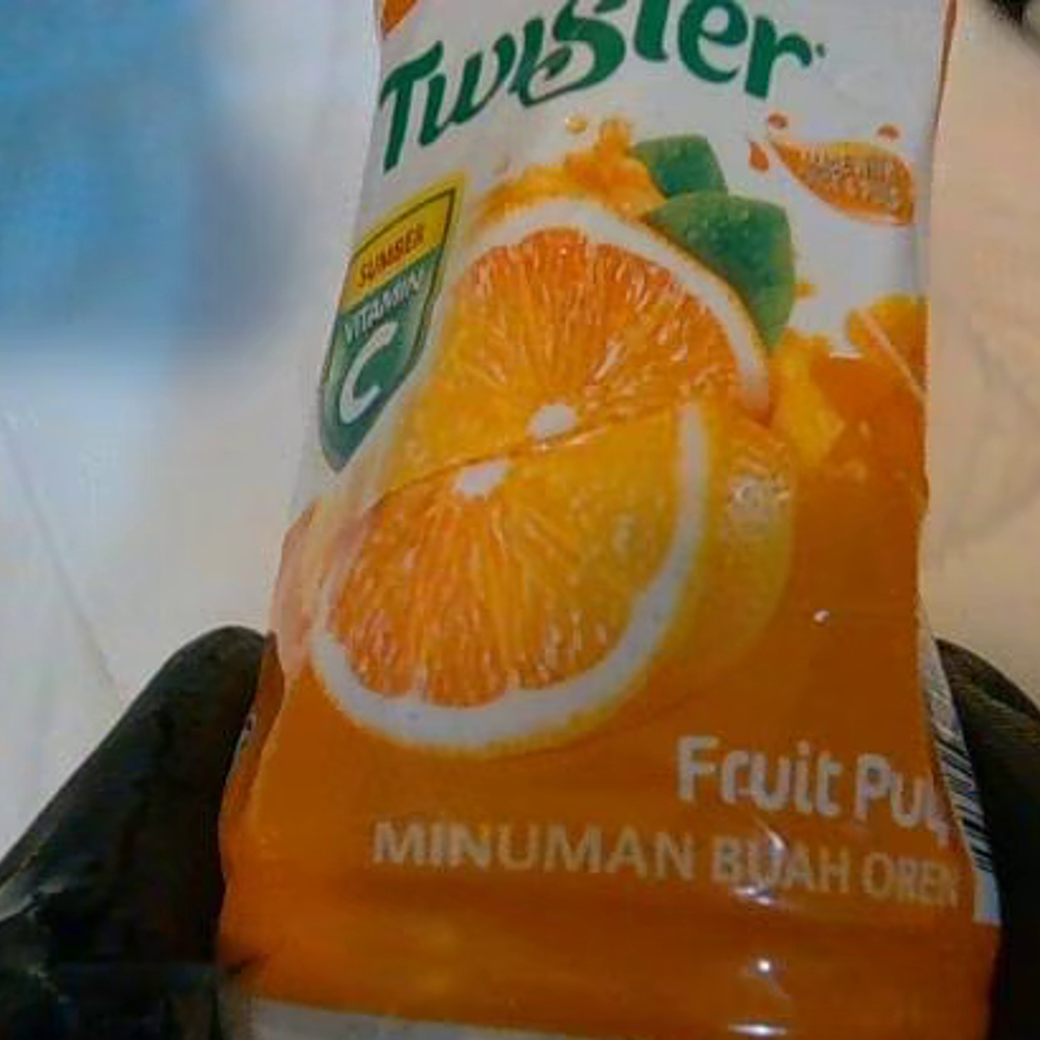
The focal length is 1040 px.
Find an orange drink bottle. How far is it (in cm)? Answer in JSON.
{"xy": [604, 830], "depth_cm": 5.9}
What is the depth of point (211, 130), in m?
0.136
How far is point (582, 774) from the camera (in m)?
0.060
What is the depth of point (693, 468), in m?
0.065
